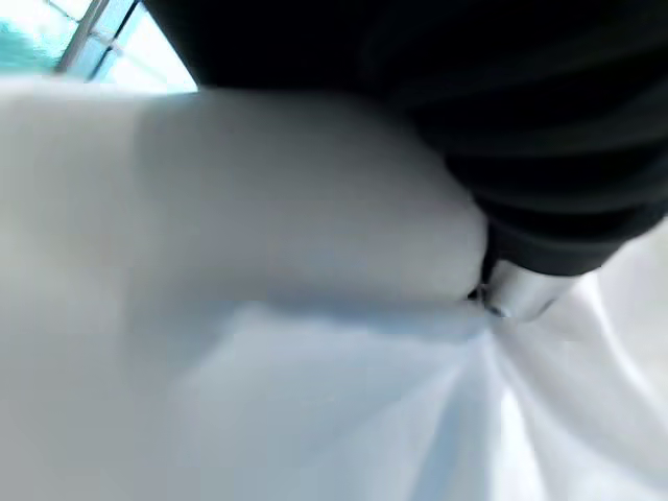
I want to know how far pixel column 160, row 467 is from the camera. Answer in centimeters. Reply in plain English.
Seen from the camera, pixel column 160, row 467 lies at a depth of 8.2 cm.
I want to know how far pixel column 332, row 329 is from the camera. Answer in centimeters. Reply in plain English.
Seen from the camera, pixel column 332, row 329 lies at a depth of 10.2 cm.
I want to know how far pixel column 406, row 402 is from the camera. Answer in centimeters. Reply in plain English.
Seen from the camera, pixel column 406, row 402 lies at a depth of 11.2 cm.
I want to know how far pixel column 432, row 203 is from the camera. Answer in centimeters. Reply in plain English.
Seen from the camera, pixel column 432, row 203 lies at a depth of 8.7 cm.
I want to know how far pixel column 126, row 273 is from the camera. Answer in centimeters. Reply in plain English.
Seen from the camera, pixel column 126, row 273 lies at a depth of 9.2 cm.
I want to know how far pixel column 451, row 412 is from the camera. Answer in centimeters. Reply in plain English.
Seen from the camera, pixel column 451, row 412 lies at a depth of 11.9 cm.
